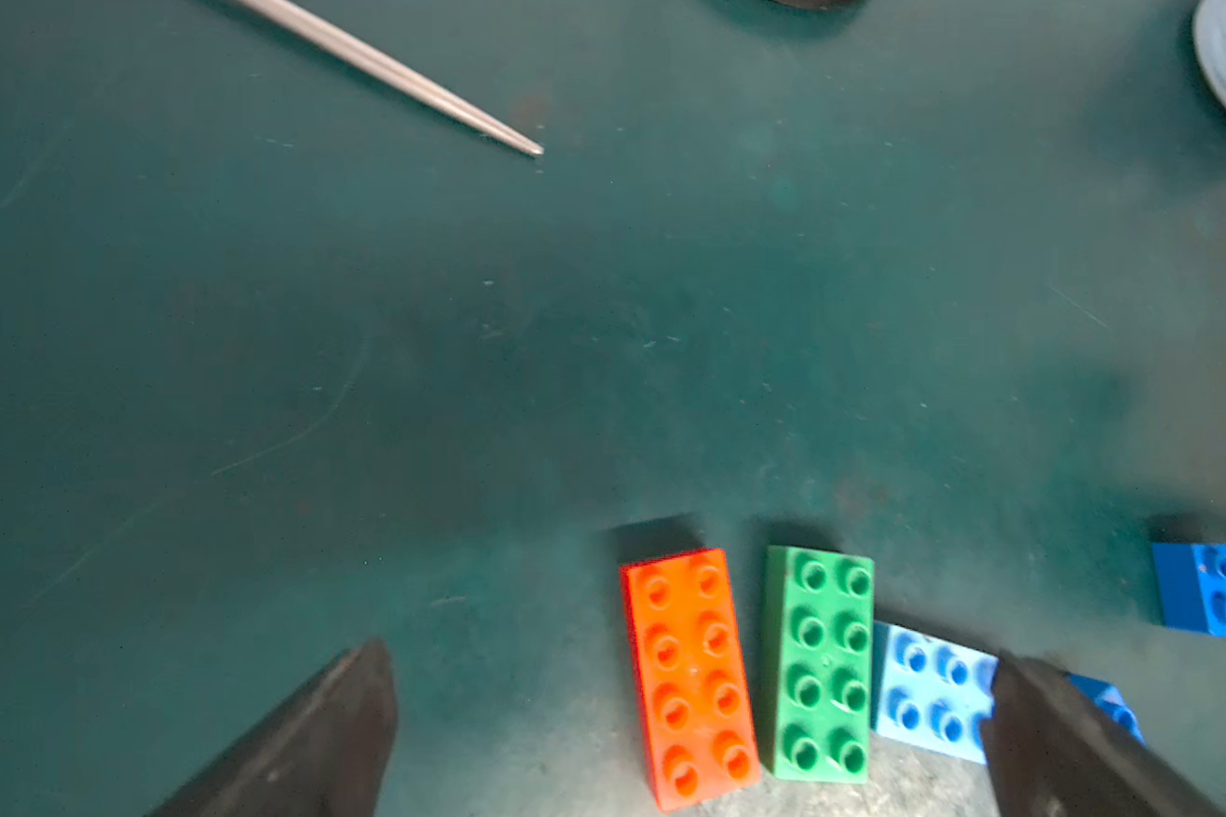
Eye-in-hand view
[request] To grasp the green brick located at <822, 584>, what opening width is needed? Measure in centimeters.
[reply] roughly 3.5 cm
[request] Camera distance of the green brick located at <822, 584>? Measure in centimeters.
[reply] Looks like 20.2 cm.
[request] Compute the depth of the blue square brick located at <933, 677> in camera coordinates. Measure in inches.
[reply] Close to 8.2 in.
